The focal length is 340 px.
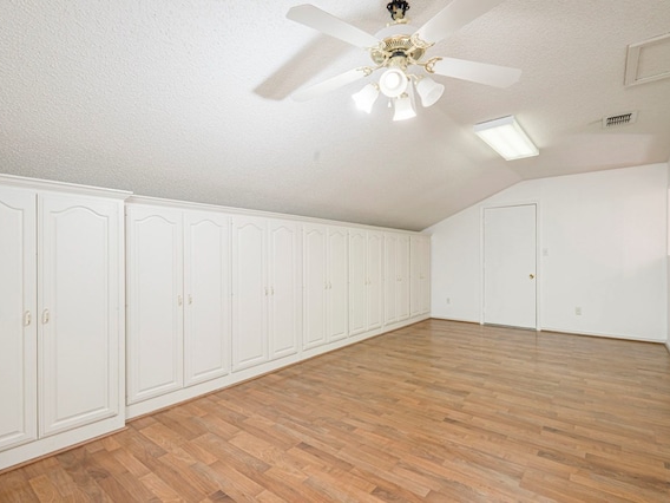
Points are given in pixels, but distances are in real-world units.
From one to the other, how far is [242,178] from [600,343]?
18.1ft

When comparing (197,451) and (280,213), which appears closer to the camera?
(197,451)

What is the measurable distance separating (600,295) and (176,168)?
6.18 m

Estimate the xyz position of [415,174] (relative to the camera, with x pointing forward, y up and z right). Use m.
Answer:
(4.37, 0.99, 1.04)

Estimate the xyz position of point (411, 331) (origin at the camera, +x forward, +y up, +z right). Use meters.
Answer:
(5.95, -1.40, 1.34)

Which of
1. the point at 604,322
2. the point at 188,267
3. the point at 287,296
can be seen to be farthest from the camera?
the point at 604,322

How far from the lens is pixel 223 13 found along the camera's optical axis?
1.68 m

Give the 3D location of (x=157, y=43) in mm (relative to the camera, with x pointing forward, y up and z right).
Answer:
(1752, 1060, -903)

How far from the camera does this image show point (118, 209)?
264 centimetres

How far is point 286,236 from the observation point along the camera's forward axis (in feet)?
13.5

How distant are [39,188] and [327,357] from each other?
3.41 meters

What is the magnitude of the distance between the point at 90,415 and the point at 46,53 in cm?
233

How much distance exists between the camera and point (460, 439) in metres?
2.39

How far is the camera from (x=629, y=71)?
2.40m

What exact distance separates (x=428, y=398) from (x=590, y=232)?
4.31 m

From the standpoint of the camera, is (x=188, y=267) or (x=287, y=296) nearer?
(x=188, y=267)

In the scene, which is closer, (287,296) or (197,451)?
(197,451)

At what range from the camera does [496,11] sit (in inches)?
71.9

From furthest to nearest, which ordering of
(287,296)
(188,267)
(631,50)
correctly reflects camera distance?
(287,296), (188,267), (631,50)

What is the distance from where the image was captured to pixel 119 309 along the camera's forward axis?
2.68 metres

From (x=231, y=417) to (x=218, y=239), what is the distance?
1.64 meters

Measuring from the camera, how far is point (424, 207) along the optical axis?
226 inches

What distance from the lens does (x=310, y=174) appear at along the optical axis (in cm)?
353
